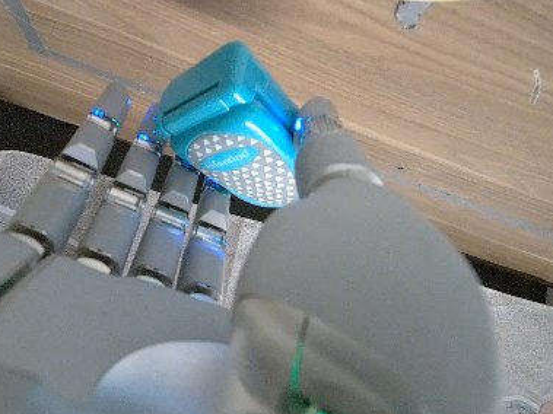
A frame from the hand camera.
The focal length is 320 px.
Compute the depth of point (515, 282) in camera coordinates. Around 841 mm.
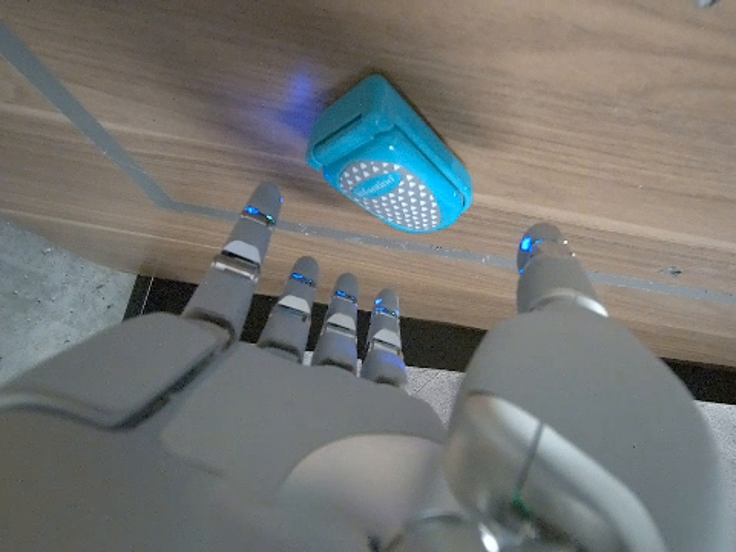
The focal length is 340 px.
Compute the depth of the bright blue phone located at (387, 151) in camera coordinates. Around 143 mm.
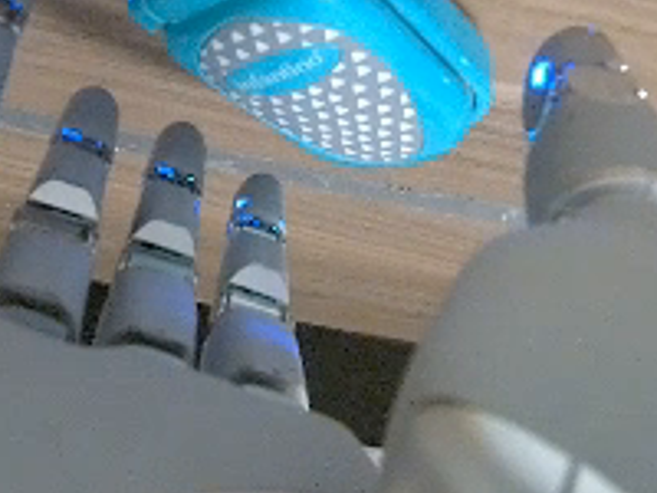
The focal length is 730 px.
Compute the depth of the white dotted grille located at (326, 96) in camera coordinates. Around 158 mm.
